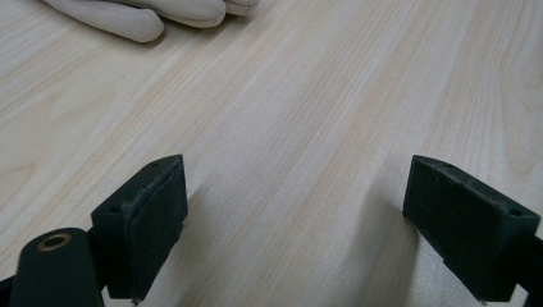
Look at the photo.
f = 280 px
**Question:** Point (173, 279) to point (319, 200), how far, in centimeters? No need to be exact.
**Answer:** 6 cm

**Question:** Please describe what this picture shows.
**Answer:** The picture shows the two black jaws of an open gripper above a pale wood-grain surface, with a light-coloured, glove-like object partly in view at the top left.

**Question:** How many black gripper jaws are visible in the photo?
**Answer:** There are two black gripper jaws visible.

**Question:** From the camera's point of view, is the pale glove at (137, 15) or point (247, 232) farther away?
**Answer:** the pale glove at (137, 15)

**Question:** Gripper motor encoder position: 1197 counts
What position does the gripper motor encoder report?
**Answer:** The gripper motor encoder reports a position of 1197 counts.

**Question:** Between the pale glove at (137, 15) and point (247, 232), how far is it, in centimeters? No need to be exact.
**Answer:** 12 cm

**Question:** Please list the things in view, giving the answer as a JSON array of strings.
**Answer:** ["black gripper jaws", "pale wood-grain surface", "light-coloured glove-like object"]

